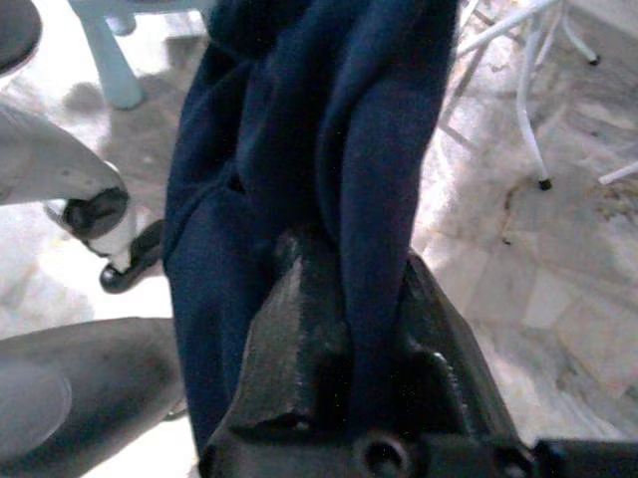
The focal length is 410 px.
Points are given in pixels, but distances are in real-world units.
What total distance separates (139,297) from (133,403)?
0.608m

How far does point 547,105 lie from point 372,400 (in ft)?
4.030

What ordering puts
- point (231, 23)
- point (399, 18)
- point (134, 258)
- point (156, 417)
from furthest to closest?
point (134, 258), point (156, 417), point (231, 23), point (399, 18)

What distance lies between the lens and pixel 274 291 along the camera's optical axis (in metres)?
0.069

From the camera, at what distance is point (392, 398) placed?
0.062m

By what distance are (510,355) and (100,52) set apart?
1.087 meters

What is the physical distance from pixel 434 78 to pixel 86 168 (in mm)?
464

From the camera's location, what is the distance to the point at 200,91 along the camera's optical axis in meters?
0.129

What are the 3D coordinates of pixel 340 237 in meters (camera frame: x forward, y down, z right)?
(0.069, 0.000, 0.004)

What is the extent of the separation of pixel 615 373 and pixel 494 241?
15.39 inches

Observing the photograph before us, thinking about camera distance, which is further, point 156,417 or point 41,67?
point 41,67

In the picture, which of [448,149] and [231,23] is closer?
[231,23]

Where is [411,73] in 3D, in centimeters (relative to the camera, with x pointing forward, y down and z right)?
(6.1, -2.5, 1.4)

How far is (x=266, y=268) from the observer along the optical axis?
9.7 centimetres

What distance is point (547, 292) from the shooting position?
0.933 metres

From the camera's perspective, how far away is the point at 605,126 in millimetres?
1079

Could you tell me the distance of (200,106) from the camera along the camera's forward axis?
0.121m

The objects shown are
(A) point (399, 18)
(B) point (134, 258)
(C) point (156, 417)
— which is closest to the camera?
(A) point (399, 18)

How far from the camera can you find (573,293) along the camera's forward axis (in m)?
0.942

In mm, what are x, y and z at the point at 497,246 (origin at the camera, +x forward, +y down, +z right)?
(941, 22, 412)

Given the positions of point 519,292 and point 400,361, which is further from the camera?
point 519,292

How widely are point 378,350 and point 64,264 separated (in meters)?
0.939

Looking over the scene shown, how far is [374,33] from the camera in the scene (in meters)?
0.060
